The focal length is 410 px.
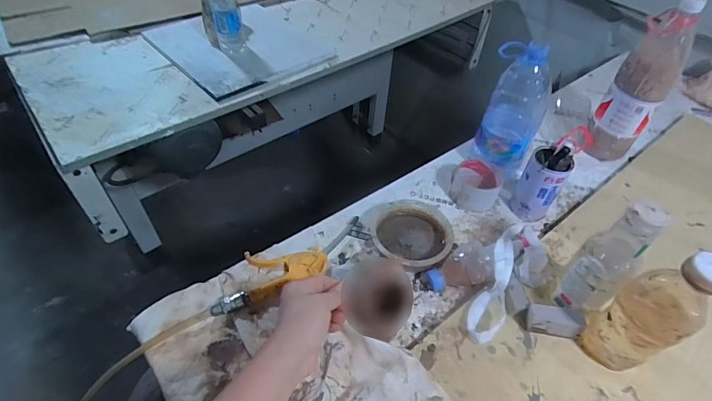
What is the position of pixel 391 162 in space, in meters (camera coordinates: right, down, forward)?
(0.188, -0.200, 2.121)

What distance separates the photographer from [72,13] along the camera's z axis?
41.99 inches

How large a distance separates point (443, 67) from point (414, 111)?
0.859 feet

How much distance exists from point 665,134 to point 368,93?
1139 mm

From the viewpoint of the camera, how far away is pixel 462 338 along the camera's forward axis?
54.5cm

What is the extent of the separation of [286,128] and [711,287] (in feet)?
4.462

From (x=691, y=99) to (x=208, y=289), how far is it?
1.199m

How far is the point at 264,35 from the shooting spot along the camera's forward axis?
3.443ft

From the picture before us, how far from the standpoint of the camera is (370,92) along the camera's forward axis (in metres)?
1.792

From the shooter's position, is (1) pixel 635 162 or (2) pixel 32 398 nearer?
(1) pixel 635 162

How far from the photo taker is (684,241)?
0.713 m

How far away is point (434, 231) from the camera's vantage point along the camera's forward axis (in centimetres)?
67.2

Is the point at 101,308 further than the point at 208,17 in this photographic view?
Yes

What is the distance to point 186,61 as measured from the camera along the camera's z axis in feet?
3.133

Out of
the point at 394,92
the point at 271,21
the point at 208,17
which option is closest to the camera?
the point at 208,17

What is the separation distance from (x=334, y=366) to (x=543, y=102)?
0.531m

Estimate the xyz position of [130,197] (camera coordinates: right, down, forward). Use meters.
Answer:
(-0.706, -0.008, 1.268)

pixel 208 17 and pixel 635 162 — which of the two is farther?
pixel 208 17

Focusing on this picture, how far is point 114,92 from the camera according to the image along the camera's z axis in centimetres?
84.5

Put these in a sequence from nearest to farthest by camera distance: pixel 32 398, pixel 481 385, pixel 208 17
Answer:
1. pixel 481 385
2. pixel 208 17
3. pixel 32 398

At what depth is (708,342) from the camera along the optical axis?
561mm

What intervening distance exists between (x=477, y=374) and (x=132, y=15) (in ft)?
3.917

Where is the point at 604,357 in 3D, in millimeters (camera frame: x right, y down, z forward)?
(321, 203, 526)
